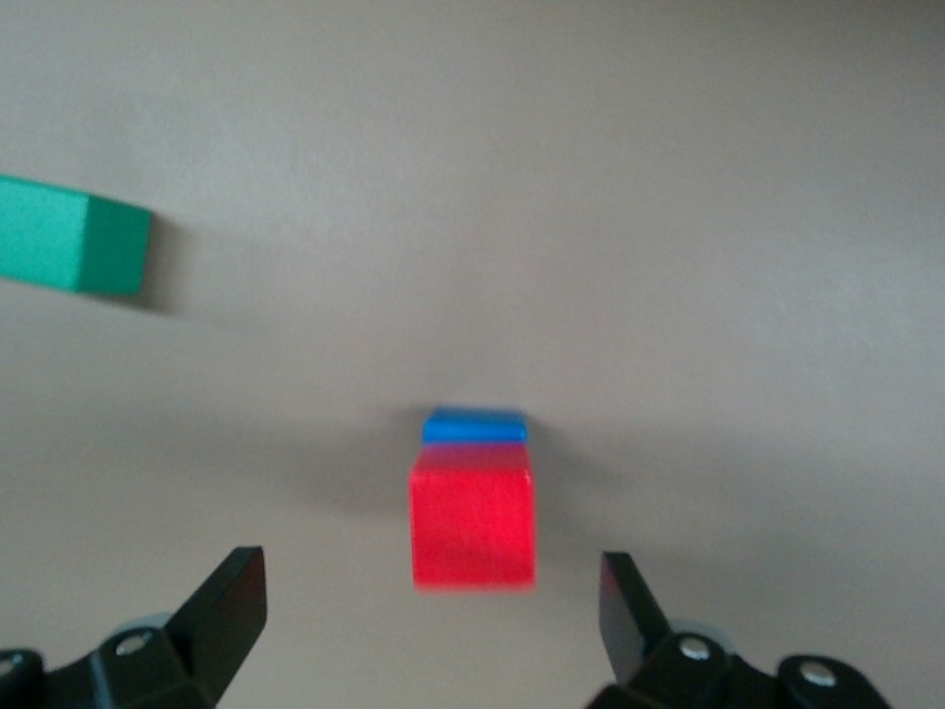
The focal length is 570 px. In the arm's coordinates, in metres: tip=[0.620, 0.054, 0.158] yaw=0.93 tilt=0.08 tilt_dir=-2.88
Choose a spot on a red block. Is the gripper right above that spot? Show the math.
Red block: pixel (473, 519)
Spot straight below the gripper: (454, 507)
Gap right in the image ~ 0.006 m
Gap up in the image ~ -0.005 m
Image right, in the arm's axes = (cos(yaw), sin(yaw)) = (cos(0.93), sin(0.93)) = (0.598, 0.802)
Image up, in the arm's axes = (-sin(yaw), cos(yaw)) = (-0.802, 0.598)
Move = gap right * image right + gap up * image up = 0.006 * (0.598, 0.802) + (-0.005) * (-0.802, 0.598) = (0.008, 0.002) m
Goal = tip + move = (0.620, 0.054) + (0.008, 0.002) = (0.628, 0.056) m
Length of the move = sqrt(0.008**2 + 0.002**2) = 0.008 m
Lined up (within 0.02 m)? 0.008 < 0.02, so yes
